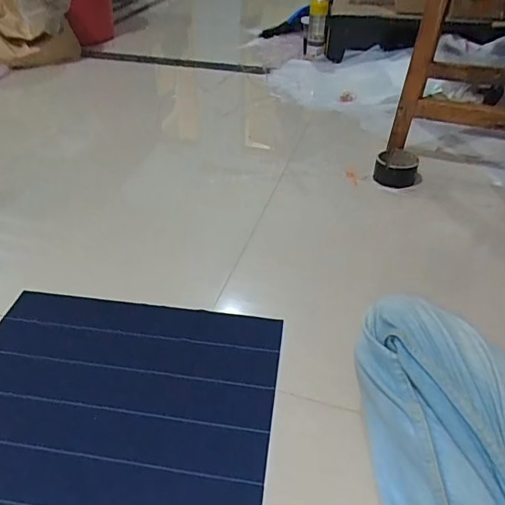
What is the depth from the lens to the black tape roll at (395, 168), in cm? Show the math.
Opposite edges: (374, 168), (418, 168)
Real size across the view ≈ 8.9 cm
Size in pixels = 418 - 374 = 44 px
Focal length ≈ 470 px
Depth = focal length × real size / size in pixels = 470 × 8.9 / 44 = 95.1 cm
